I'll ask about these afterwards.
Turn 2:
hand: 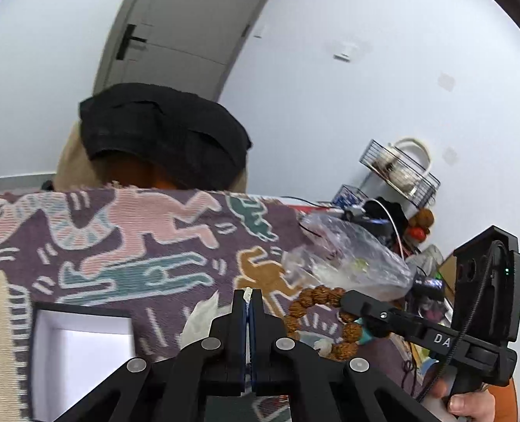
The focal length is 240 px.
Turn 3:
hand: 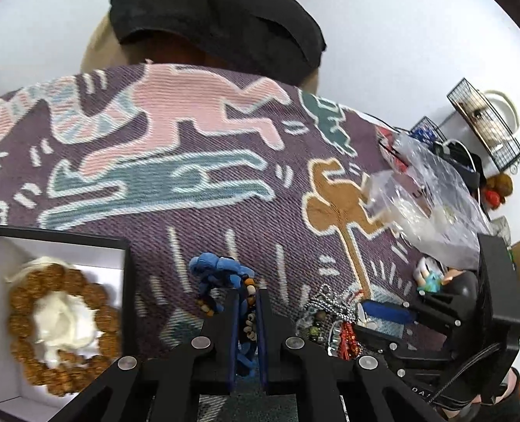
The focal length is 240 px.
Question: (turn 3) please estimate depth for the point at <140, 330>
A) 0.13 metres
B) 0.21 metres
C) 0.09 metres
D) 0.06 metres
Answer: A) 0.13 metres

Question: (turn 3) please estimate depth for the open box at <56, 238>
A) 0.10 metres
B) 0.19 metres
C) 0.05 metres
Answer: A) 0.10 metres

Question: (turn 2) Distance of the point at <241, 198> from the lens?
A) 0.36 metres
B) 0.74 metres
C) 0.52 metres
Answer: C) 0.52 metres

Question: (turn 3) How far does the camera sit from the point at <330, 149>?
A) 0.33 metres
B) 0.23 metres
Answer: A) 0.33 metres

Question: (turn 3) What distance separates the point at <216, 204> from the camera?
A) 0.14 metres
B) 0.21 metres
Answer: B) 0.21 metres

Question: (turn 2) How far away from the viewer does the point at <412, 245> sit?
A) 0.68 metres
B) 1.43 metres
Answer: A) 0.68 metres

